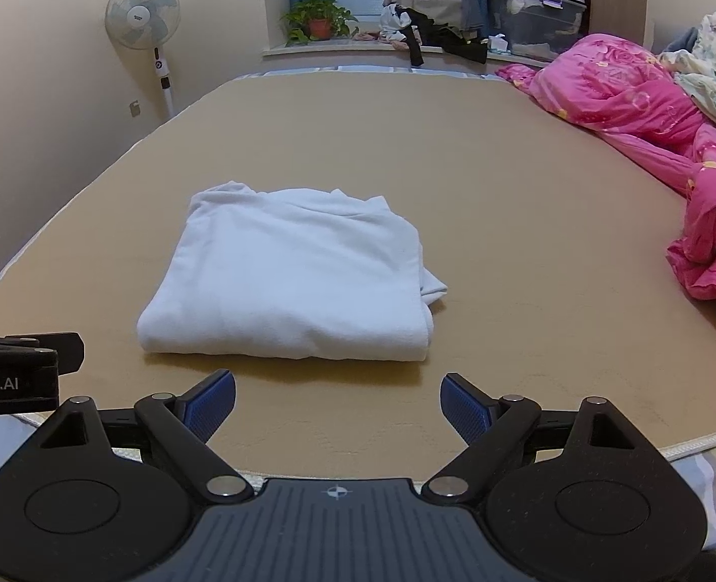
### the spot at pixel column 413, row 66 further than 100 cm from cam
Yes

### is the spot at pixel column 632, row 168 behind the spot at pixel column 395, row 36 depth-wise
No

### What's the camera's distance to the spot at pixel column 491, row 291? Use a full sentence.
From the viewpoint of this photo, the spot at pixel column 491, row 291 is 42.0 cm away.

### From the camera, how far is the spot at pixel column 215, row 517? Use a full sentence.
Measured from the camera, the spot at pixel column 215, row 517 is 4.8 cm away.

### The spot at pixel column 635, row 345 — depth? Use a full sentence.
The depth of the spot at pixel column 635, row 345 is 35.3 cm.

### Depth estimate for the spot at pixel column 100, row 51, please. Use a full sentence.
The distance from the camera to the spot at pixel column 100, row 51 comes out to 131.8 cm.

